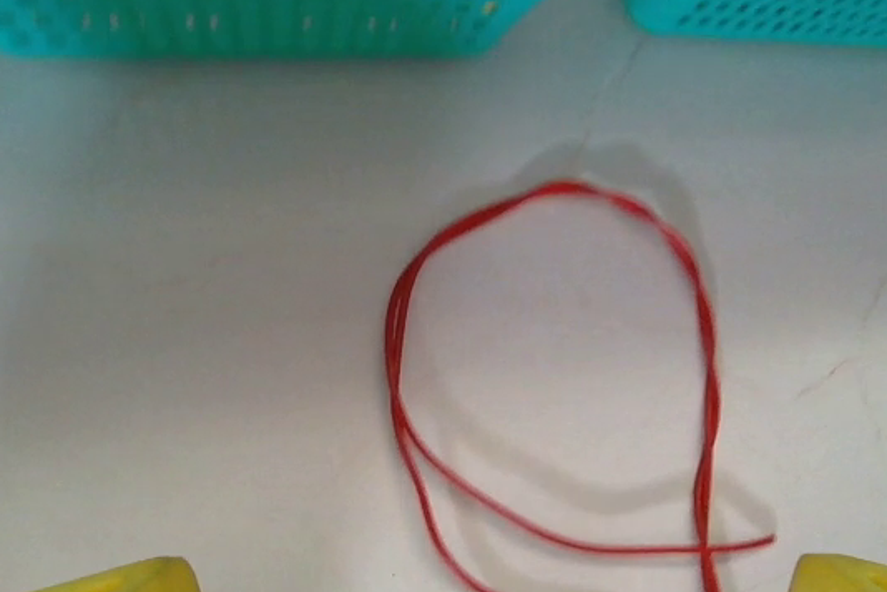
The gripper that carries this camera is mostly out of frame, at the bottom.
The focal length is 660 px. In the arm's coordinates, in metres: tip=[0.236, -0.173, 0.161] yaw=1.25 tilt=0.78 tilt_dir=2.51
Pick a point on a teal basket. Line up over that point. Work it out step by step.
Teal basket: pixel (40, 2)
Spot straight below the gripper: (374, 562)
Gap right in the picture ≈ -0.113 m
Gap up in the picture ≈ 0.163 m
Picture right, in the arm's axes = (cos(yaw), sin(yaw)) = (cos(1.25), sin(1.25)) = (0.315, 0.949)
Picture up, in the arm's axes = (-sin(yaw), cos(yaw)) = (-0.949, 0.315)
Move = gap right * picture right + gap up * picture up = -0.113 * (0.315, 0.949) + 0.163 * (-0.949, 0.315) = (-0.190, -0.056) m
New position = tip + move = (0.236, -0.173) + (-0.190, -0.056) = (0.046, -0.229) m
Length of the move = sqrt((-0.190)^2 + (-0.056)^2) = 0.198 m
Lined up before moving (within 0.02 m)? 0.198 >= 0.02, so no
